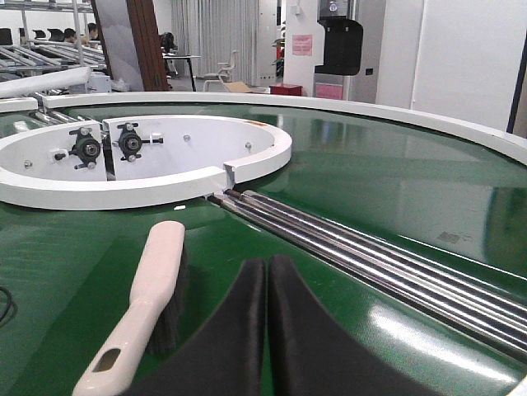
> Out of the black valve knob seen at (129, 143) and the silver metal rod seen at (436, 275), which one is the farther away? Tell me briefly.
Probably the black valve knob.
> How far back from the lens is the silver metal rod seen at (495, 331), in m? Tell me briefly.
Somewhere near 0.374 meters.
